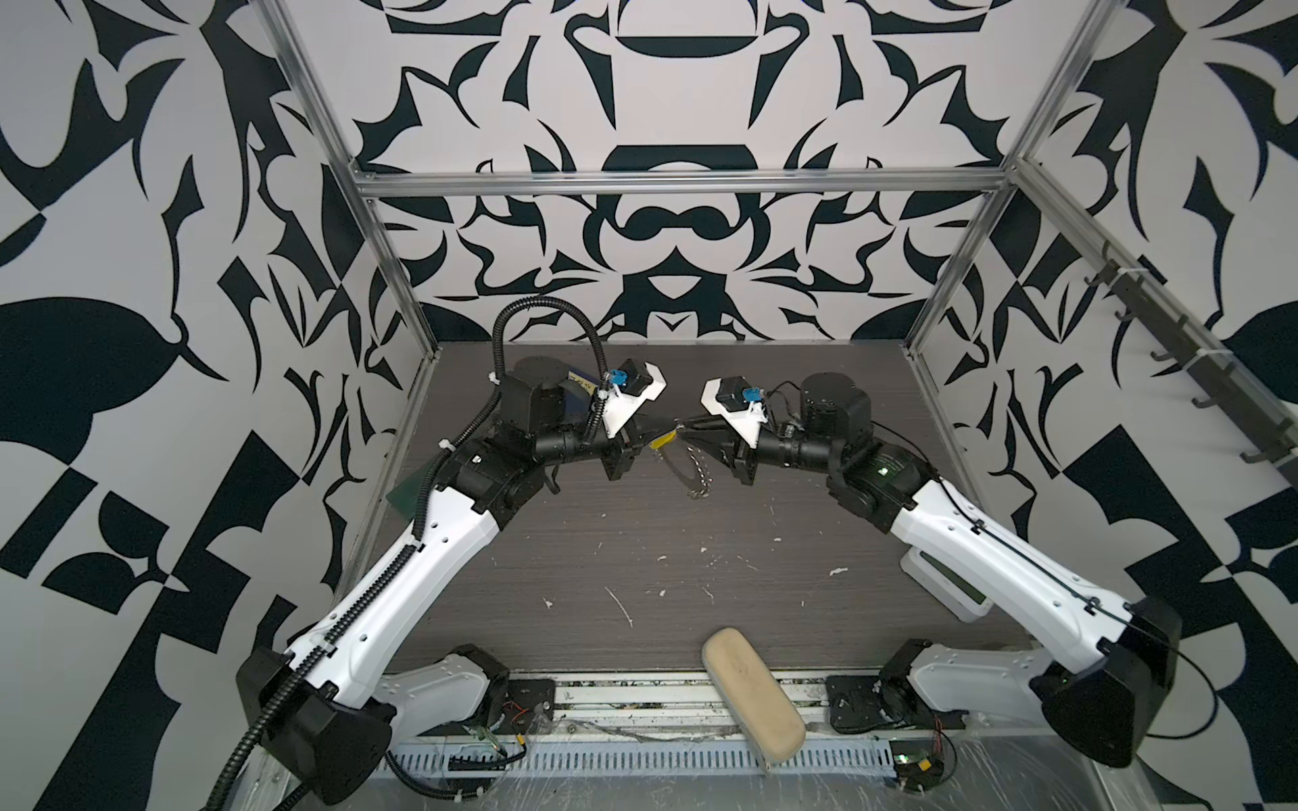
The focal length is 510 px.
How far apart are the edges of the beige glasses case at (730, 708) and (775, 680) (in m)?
0.08
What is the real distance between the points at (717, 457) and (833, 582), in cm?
40.1
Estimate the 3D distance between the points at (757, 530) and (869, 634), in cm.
23.6
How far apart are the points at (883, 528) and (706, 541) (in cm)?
43.1
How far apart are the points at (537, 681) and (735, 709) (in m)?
0.29
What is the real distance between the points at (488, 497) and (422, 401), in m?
0.78
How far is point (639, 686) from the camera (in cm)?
78.5
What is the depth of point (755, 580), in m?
0.88
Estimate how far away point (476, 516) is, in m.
0.47
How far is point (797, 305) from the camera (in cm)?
119.8
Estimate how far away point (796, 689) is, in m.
0.78
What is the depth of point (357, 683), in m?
0.40
